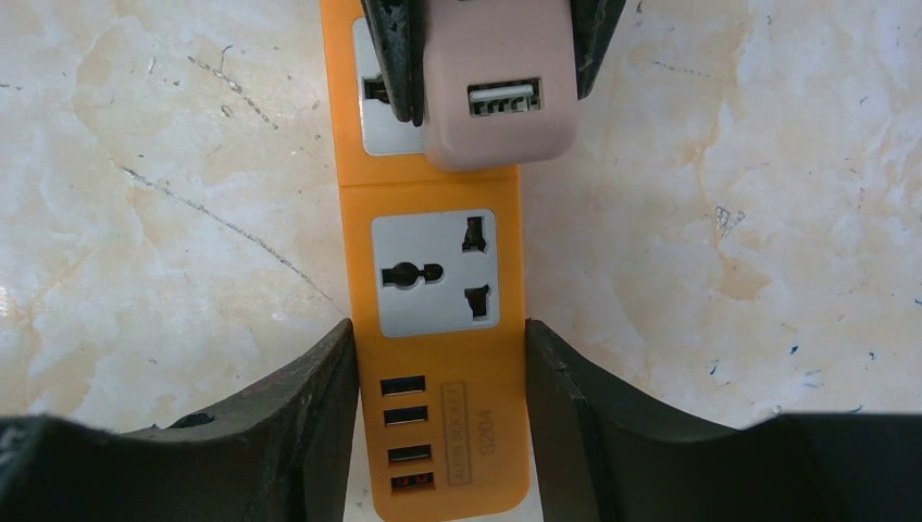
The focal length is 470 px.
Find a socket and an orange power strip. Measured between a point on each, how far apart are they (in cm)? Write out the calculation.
Socket: at (436, 271), depth ≈ 12.9 cm
Orange power strip: at (439, 361), depth ≈ 13.2 cm
Offset across the image ≈ 2.5 cm
Depth offset = 13.2 - 12.9 = 0.3 cm
Straight-line distance = √(offset across the image² + depth offset²) = √(2.5² + 0.3²) = 2.5 cm
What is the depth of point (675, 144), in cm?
16.3
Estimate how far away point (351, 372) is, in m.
0.124
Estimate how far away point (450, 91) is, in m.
0.076
